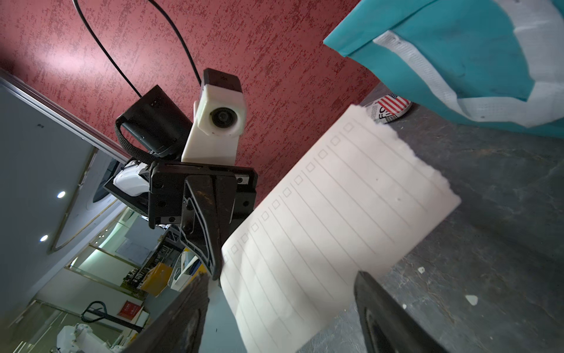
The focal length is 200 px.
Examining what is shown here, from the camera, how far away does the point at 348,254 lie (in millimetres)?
99

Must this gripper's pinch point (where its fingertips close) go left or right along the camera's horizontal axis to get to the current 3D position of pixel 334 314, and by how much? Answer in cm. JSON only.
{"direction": "right", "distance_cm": 2.7}

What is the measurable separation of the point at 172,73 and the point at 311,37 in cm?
42.8

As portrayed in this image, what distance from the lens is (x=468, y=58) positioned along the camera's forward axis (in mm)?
169

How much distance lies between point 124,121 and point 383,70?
31.2 cm

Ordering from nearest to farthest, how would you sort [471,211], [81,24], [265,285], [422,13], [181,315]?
[181,315] → [265,285] → [422,13] → [471,211] → [81,24]

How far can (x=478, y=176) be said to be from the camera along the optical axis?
24.0cm

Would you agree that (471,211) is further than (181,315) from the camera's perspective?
Yes

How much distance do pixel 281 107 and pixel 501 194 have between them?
0.54m

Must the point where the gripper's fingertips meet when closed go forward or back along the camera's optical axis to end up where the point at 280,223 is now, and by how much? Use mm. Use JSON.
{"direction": "forward", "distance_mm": 23}

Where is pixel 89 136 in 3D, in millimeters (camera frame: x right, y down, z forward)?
(-632, -113, 659)

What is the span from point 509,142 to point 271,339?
0.33 m

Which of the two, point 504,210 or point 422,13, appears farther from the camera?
point 504,210

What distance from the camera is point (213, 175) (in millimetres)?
182

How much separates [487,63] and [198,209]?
258 millimetres

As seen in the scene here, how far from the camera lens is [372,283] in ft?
0.28

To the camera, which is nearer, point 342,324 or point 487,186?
point 487,186

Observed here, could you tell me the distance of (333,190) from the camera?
108mm

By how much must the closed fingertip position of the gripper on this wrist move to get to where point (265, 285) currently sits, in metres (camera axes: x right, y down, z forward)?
(-0.008, 0.010, 0.018)

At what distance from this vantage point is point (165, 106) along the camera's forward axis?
0.717 feet

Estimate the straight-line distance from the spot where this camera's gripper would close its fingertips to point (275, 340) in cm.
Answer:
3.3

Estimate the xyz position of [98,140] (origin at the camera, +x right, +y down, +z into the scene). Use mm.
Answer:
(-608, -100, 666)

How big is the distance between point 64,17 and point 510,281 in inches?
39.21

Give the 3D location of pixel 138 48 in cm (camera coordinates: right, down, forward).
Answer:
(-40.7, -33.6, 57.3)

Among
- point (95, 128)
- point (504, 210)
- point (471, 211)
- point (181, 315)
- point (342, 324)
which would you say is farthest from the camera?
point (95, 128)

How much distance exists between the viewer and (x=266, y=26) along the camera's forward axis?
0.56 m

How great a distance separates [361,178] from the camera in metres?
0.10
